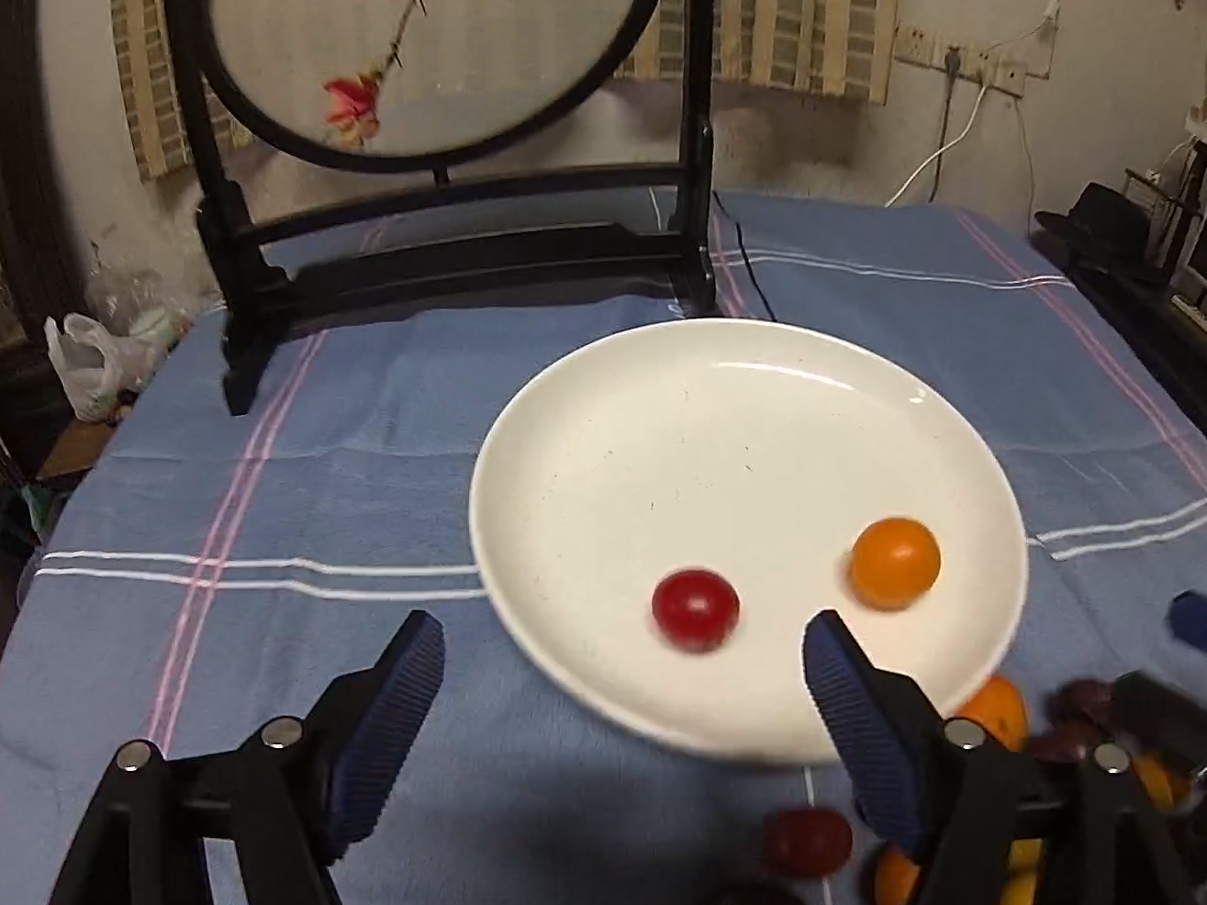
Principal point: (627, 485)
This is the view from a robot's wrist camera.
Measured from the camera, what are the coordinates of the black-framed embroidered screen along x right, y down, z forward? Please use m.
[-0.110, -0.279, 0.238]

